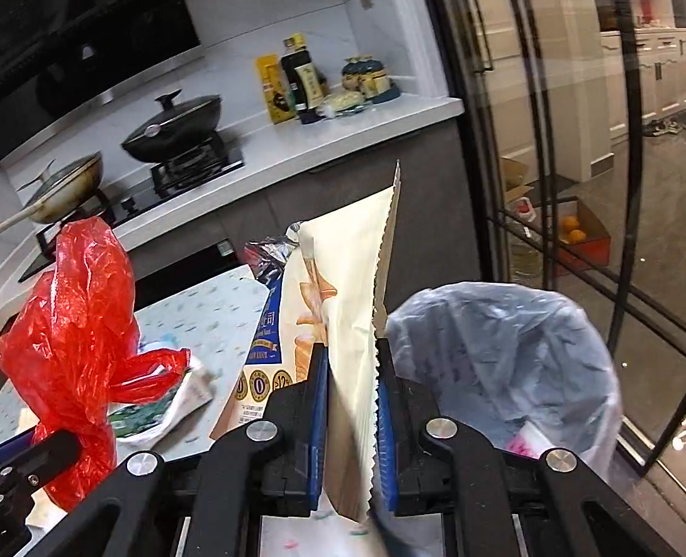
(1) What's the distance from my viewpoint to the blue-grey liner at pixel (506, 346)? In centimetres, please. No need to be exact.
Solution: That's 39 cm.
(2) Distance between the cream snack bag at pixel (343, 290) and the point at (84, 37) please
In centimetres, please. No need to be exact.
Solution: Roughly 130 cm.
